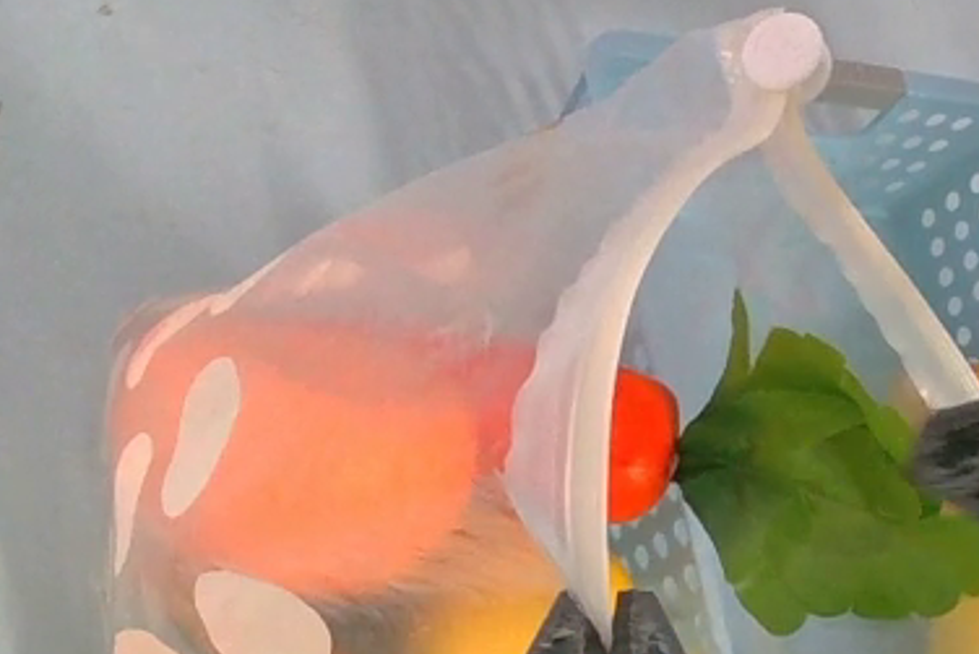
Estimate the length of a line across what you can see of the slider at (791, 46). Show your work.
Physical span ≈ 1.7 cm
Edge pixels: (739, 69), (821, 34)
Apparent span = sqrt((821 - 739)^2 + (69 - 34)^2) = 89 px
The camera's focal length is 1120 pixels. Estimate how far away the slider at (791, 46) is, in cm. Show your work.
Depth = focal length * physical span / apparent span = 1120 * 1.7 / 89 = 21.4 cm
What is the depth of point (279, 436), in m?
0.202
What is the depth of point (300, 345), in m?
0.207
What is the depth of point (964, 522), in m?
0.259
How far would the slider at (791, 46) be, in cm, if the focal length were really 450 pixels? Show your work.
Depth = focal length * physical span / apparent span = 450 * 1.7 / 89 = 8.6 cm
